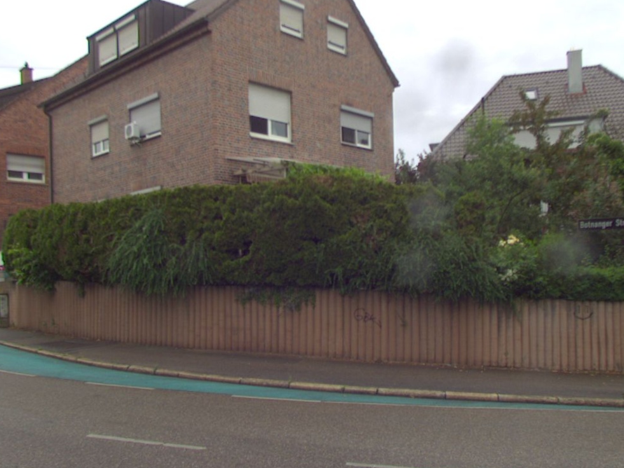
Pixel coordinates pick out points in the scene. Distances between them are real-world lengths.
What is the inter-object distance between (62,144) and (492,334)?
1826 centimetres

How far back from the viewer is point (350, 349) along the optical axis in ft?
47.6

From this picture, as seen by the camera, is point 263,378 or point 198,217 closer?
point 263,378

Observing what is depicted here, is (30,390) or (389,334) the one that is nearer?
(30,390)

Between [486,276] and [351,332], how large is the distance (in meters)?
3.24

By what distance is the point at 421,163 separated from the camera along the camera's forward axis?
2876 cm

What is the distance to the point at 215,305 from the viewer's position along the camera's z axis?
15.6m

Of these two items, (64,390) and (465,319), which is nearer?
(64,390)

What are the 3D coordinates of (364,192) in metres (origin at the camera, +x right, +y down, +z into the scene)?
(1.18, -0.90, 14.38)

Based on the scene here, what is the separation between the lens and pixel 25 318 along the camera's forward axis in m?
20.8

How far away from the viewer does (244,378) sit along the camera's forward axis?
38.0ft

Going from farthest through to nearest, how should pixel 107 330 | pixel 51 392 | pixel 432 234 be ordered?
pixel 107 330 → pixel 432 234 → pixel 51 392

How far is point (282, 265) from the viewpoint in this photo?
14.7 metres

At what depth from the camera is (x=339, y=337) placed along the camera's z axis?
14616mm

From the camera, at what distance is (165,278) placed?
51.0 ft

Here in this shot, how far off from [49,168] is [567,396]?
2170 cm

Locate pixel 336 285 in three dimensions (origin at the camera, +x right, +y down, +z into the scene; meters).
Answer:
(0.56, 1.17, 14.76)

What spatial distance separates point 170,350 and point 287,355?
3.24 m

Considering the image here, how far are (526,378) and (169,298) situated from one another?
8766 millimetres

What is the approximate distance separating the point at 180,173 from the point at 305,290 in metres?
6.59

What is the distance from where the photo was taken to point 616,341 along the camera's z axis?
14230mm

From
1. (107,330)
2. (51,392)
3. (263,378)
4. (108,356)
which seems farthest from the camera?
(107,330)

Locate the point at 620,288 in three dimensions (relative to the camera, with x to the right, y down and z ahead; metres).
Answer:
(6.90, 1.19, 14.31)
